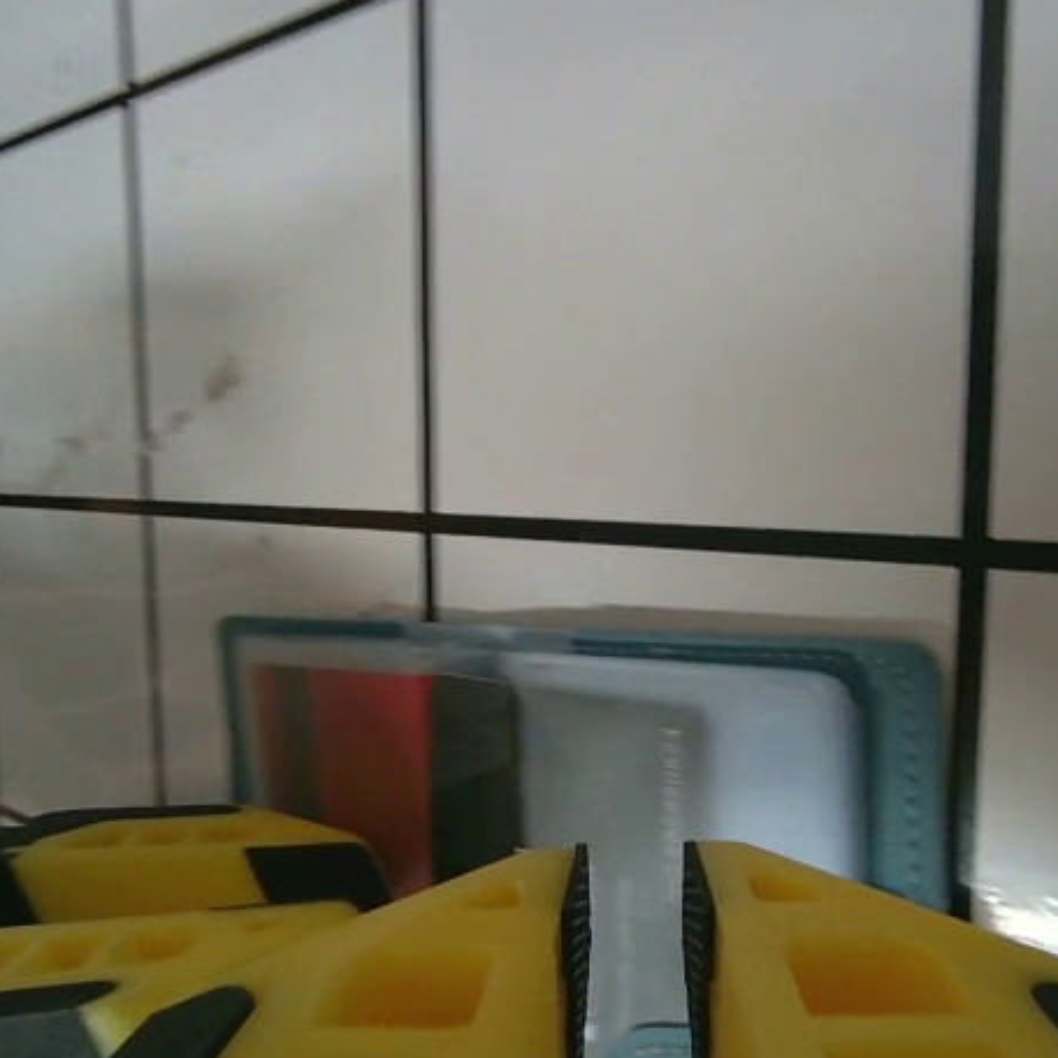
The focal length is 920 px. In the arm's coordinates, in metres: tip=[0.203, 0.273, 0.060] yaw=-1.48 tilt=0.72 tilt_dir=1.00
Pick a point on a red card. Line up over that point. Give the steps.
Red card: at (363, 743)
Where the gripper would land: (823, 778)
Error right in the picture ≈ -0.090 m
Error up in the picture ≈ -0.005 m, ignoring height (the point only appears above the landing spot because of the viewpoint)
Picture right, in the arm's axes = (cos(yaw), sin(yaw)) = (cos(-1.48), sin(-1.48)) = (0.091, -0.996)
Picture up, in the arm's axes = (-sin(yaw), cos(yaw)) = (0.996, 0.091)
Move = error right × picture right + error up × picture up = -0.090 × (0.091, -0.996) + (-0.005) × (0.996, 0.091) = (-0.013, 0.089) m
Goal = tip + move = (0.203, 0.273) + (-0.013, 0.089) = (0.190, 0.362) m
Distance to move = √((-0.013)² + 0.089²) = 0.090 m
Lined up before the move (within 0.02 m)? 0.090 ≥ 0.02, so no
